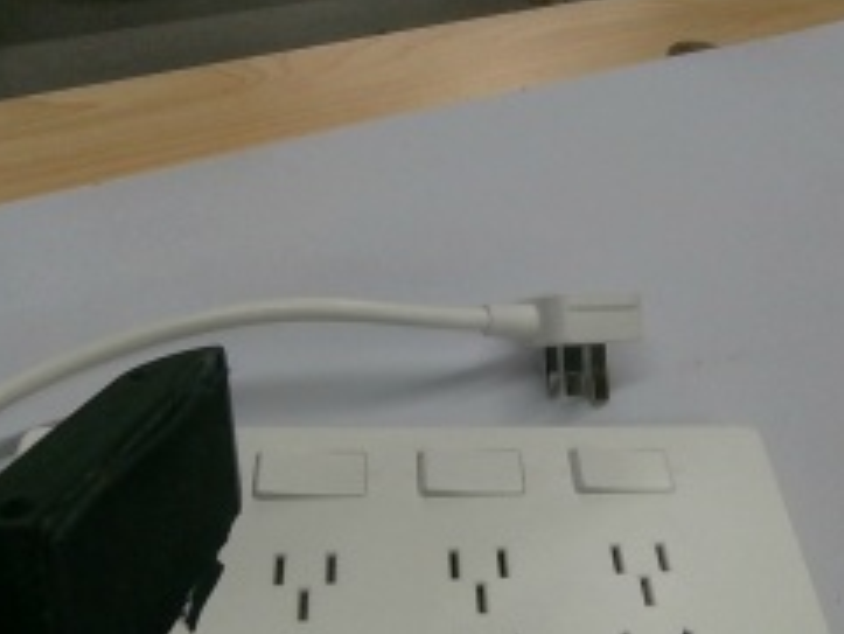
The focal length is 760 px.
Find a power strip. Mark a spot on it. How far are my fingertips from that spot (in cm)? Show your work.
Where the fingertips would meet: pixel (552, 376), depth ≈ 11.2 cm
Power strip: pixel (502, 586), depth ≈ 19.4 cm
Forward = object depth − fingertip depth = 19.4 − 11.2 = 8.2 cm
Right of the fingertips ≈ -0.5 cm
Down from the fingertips ≈ 5.9 cm
Straight-line distance = √(forward² + right² + down²) = √(8.2² + (-0.5)² + 5.9²) = 10.1 cm
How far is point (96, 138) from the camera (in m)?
0.350
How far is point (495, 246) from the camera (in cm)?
30.9
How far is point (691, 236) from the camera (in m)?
0.330
